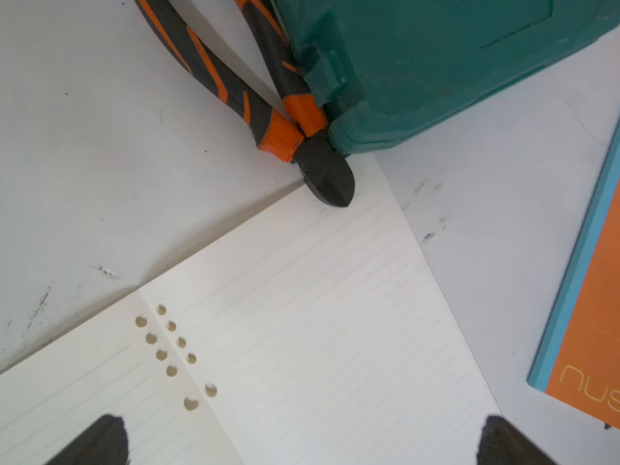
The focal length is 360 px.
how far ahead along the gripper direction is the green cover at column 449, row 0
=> 12.9 centimeters.
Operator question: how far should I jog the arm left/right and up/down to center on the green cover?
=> 6.7 centimeters to the right; 10.2 centimeters up.
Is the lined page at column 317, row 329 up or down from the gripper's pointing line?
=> Down.
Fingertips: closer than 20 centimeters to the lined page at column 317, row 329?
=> Yes.
